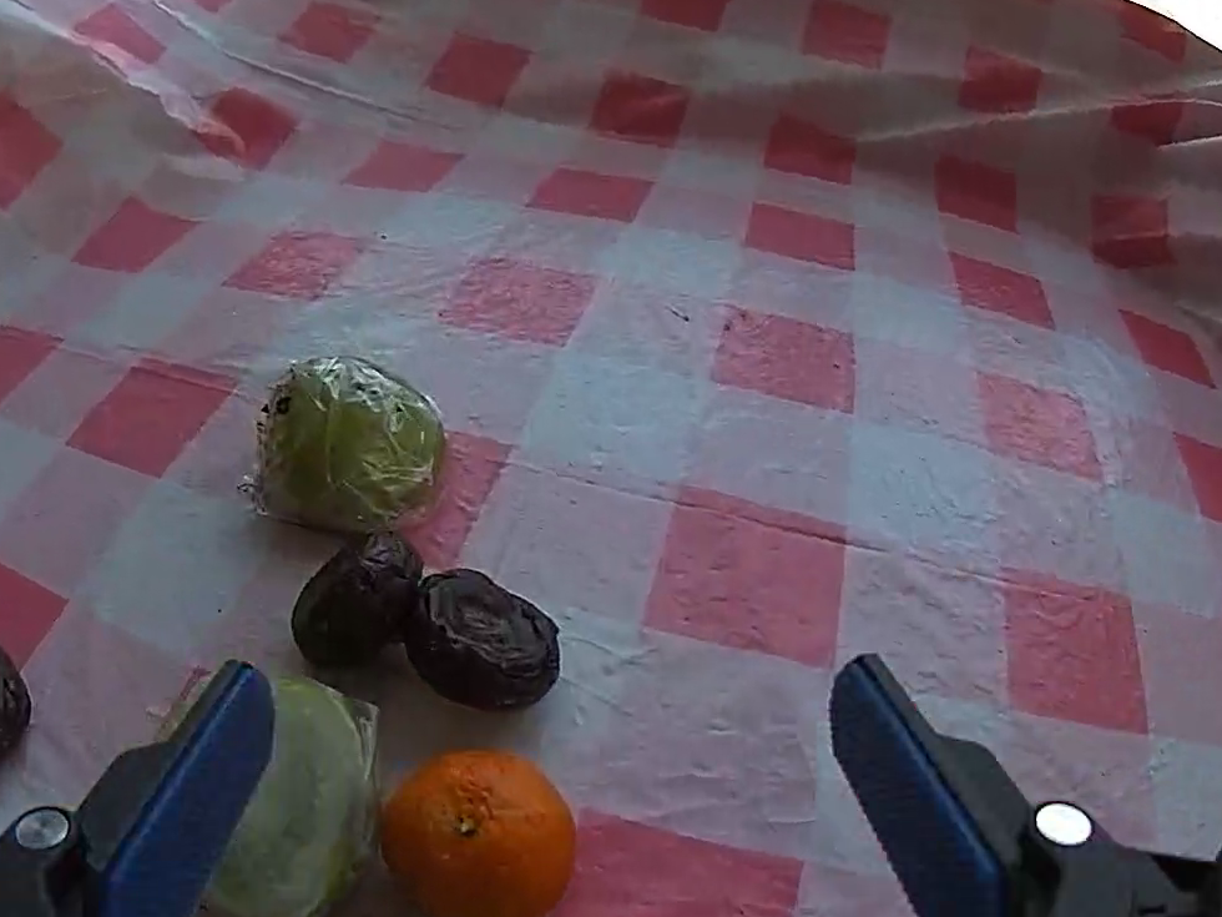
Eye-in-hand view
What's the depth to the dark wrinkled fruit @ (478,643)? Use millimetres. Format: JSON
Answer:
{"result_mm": 179}
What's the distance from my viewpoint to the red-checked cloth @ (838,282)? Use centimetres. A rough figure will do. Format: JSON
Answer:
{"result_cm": 34}
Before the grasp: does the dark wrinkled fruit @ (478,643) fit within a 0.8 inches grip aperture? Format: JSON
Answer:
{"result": false}
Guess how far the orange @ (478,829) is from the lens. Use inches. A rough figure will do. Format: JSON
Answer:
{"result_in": 6}
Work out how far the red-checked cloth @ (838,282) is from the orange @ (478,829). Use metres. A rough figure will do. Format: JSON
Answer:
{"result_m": 0.30}
